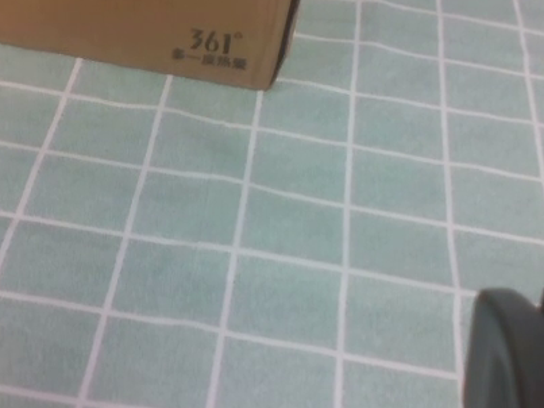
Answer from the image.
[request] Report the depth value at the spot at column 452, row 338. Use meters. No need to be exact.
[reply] Depth: 0.36m.
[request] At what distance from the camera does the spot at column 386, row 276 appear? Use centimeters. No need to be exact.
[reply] 37cm or so.
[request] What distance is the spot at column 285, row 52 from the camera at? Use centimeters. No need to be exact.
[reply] Around 44cm.
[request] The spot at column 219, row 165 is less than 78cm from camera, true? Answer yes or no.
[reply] yes
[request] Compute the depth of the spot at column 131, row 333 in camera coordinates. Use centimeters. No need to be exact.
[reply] Maybe 33cm.
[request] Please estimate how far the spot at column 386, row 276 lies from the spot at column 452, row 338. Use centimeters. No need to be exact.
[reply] Best guess: 4cm.
